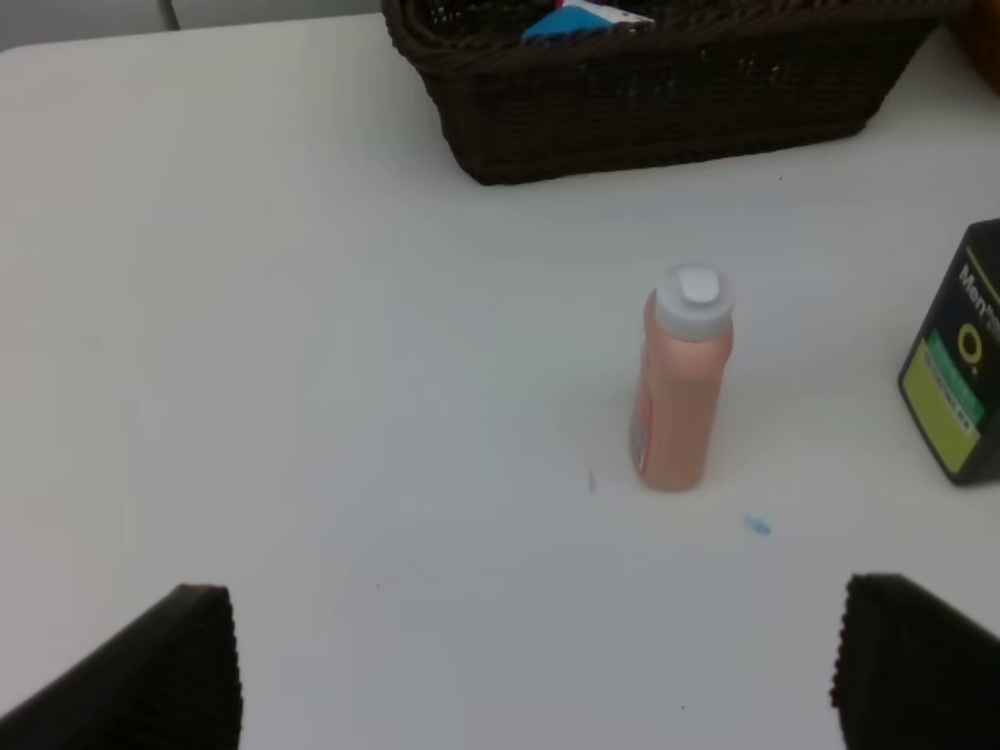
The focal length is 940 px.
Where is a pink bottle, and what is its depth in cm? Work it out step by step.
Position in the image: (683, 389)
Endpoints: (639, 372), (722, 382)
Span in the image = sqrt((722 - 639)^2 + (382 - 372)^2) = 84 px
Physical span ≈ 3.3 cm
Depth = focal length * physical span / span in the image = 940 * 3.3 / 84 = 36.9 cm
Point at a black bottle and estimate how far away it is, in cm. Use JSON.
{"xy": [960, 377], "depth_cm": 39.1}
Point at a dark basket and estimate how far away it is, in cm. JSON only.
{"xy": [671, 119], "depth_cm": 51.5}
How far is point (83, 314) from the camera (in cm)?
49.3
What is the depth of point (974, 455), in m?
0.396
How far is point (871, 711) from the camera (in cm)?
11.3
